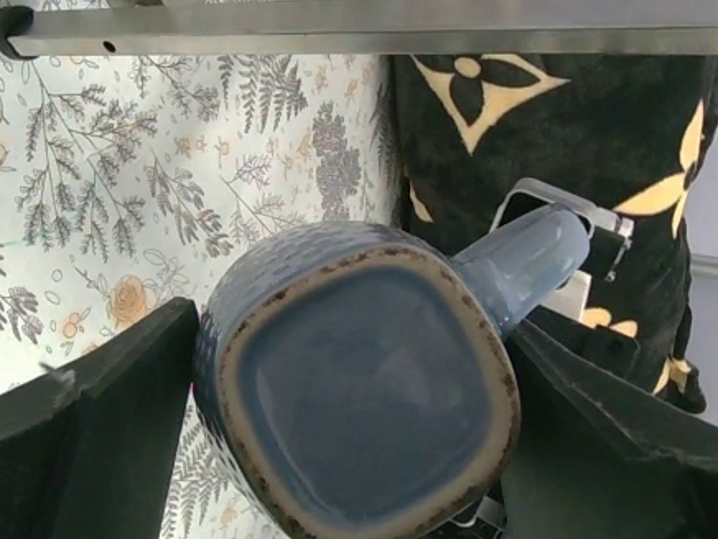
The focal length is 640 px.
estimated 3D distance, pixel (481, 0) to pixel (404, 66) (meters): 0.439
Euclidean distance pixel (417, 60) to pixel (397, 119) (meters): 0.116
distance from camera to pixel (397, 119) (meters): 0.704
